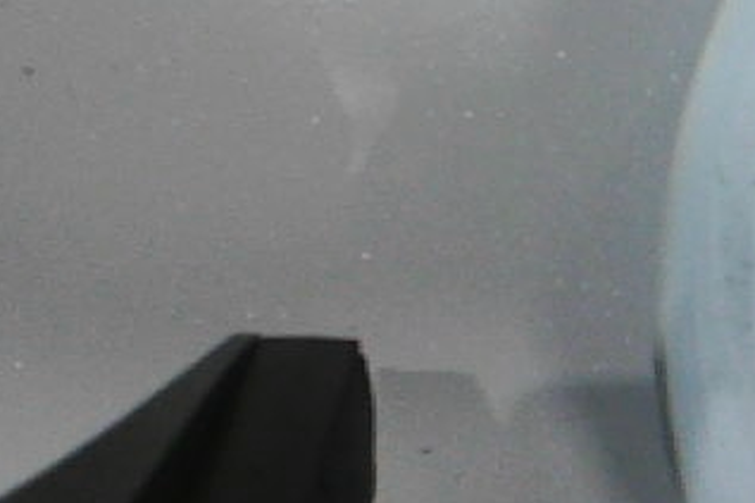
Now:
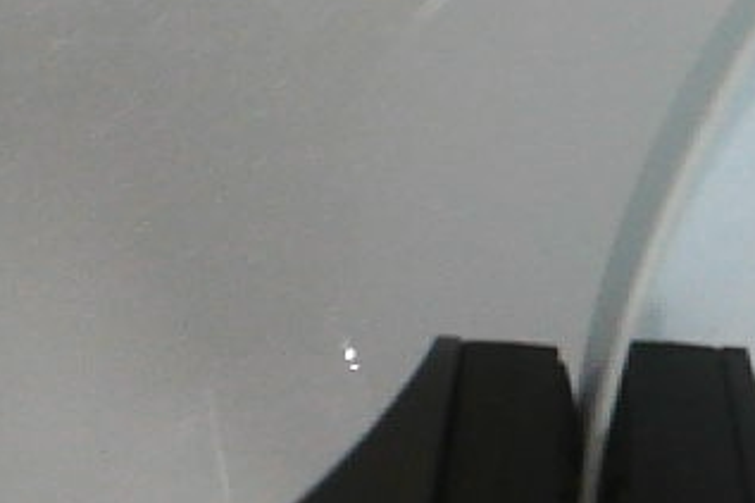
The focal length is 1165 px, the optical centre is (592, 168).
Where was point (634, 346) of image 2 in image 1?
on the gripper
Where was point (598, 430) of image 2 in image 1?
on the gripper
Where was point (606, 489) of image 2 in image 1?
on the gripper
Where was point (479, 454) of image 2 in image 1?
on the gripper
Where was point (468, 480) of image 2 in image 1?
on the gripper
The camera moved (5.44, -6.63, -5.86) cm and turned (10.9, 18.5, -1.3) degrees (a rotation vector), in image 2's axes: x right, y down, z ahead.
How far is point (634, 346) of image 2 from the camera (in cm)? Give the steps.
Same point in image 1: it moves with the camera, so can't triangulate
Estimated depth ≈ 11.4 cm
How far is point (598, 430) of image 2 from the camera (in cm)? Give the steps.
Same point in image 1: it moves with the camera, so can't triangulate
Estimated depth ≈ 10.6 cm
